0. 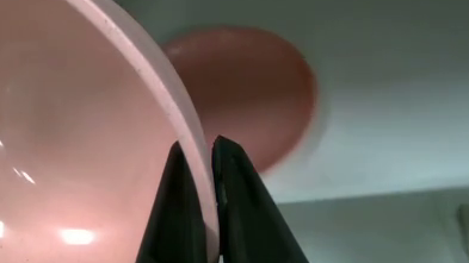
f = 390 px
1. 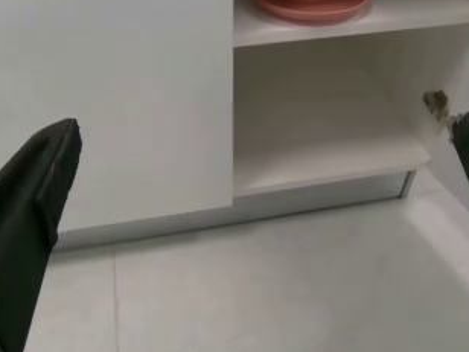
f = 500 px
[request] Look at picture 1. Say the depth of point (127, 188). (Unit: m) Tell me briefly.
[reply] Measured from the camera, point (127, 188) is 0.770m away.
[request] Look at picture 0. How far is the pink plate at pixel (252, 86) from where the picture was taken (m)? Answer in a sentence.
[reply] The camera is separated from the pink plate at pixel (252, 86) by 0.310m.
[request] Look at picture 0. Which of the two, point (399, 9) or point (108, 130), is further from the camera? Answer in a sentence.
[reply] As for point (399, 9) and point (108, 130), the farther away is point (399, 9).
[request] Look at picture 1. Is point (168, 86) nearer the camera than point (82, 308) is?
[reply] Yep.
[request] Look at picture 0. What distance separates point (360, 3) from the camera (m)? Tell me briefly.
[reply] The scene depth at point (360, 3) is 0.358m.
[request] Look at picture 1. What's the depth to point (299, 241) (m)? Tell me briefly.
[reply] The z-distance from the camera to point (299, 241) is 0.919m.
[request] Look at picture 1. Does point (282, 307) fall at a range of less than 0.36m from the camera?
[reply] Nope.
